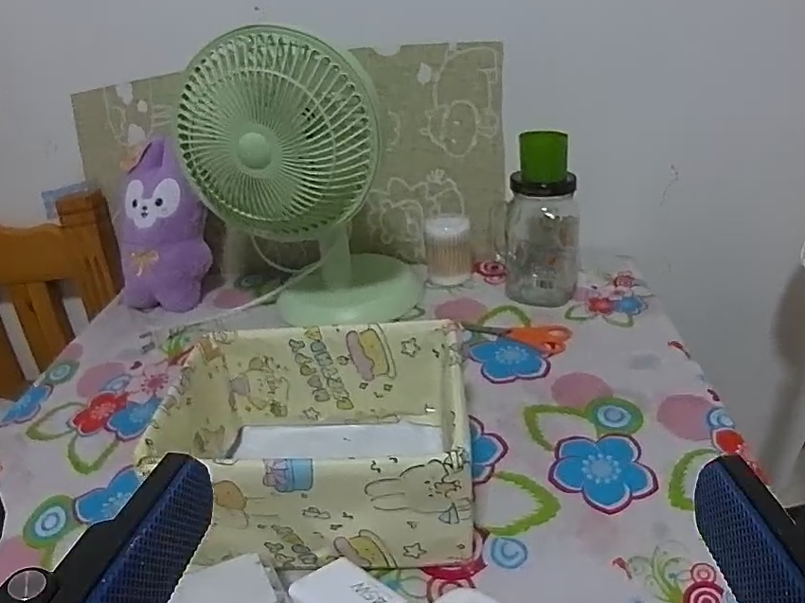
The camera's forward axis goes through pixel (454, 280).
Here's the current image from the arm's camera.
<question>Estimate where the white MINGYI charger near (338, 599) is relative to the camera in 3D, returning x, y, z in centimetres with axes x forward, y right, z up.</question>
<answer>[28.9, -6.3, -17.0]</answer>
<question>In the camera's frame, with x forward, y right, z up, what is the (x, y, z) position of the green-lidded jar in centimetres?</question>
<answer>[60.9, 9.6, 8.7]</answer>
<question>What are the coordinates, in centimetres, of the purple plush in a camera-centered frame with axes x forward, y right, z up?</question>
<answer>[66.0, -35.6, 4.9]</answer>
